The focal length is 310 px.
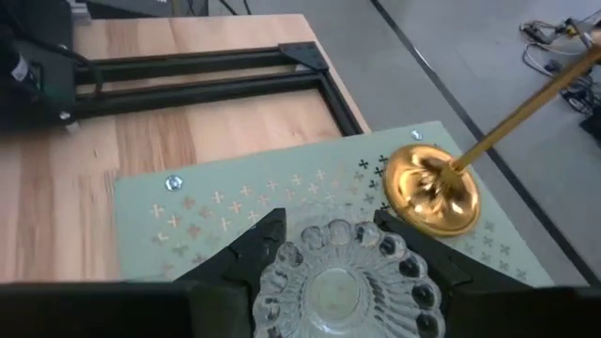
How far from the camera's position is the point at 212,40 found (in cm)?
45.5

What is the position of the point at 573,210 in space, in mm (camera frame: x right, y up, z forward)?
(1445, -218, 1592)

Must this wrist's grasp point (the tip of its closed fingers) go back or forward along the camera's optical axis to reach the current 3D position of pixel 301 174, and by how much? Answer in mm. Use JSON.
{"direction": "forward", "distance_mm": 80}

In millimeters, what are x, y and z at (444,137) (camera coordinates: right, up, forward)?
(111, 25, 232)

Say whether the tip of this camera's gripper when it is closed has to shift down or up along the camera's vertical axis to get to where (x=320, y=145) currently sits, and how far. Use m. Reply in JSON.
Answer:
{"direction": "up", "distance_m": 0.034}

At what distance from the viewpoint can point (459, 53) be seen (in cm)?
219.1

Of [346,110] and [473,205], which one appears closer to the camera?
[473,205]

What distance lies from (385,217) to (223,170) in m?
0.110

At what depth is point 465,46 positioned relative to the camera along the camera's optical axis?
2258 mm

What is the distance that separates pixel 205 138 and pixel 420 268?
33.9cm

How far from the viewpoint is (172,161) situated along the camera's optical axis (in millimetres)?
346

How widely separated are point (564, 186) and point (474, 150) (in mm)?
2048

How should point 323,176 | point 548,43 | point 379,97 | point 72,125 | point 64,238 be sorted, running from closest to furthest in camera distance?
1. point 323,176
2. point 64,238
3. point 72,125
4. point 379,97
5. point 548,43

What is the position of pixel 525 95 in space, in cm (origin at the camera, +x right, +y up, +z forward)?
(155.7, 51.4, 208.1)

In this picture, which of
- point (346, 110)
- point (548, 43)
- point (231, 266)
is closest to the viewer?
point (231, 266)

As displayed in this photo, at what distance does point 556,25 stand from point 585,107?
1.163 metres

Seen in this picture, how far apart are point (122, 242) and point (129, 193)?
0.086 feet

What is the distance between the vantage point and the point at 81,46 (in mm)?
397

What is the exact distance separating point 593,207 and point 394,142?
2.082m

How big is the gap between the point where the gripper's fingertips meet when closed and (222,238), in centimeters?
7.3

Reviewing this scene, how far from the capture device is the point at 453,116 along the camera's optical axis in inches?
71.64

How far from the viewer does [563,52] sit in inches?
95.75

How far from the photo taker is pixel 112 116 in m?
0.359

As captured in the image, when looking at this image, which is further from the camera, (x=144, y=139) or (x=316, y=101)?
(x=316, y=101)

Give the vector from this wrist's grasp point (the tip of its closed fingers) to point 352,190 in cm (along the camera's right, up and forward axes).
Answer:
(2.2, 0.6, 8.2)

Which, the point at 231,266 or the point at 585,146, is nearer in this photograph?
the point at 231,266

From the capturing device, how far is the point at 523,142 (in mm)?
1804
